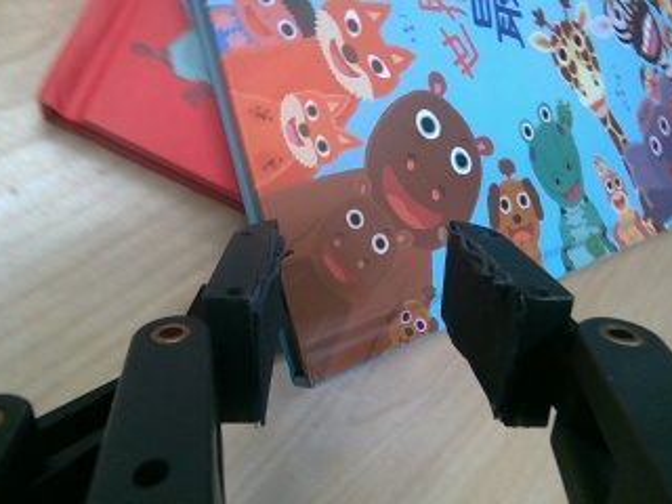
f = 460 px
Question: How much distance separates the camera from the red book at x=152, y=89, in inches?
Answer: 4.2 in

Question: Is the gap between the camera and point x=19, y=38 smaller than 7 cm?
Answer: Nope

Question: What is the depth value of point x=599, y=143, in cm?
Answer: 20.3 cm

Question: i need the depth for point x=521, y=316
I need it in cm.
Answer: 7.2 cm

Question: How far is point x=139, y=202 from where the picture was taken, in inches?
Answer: 4.5 in

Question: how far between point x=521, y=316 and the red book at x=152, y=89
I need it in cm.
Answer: 9.5 cm

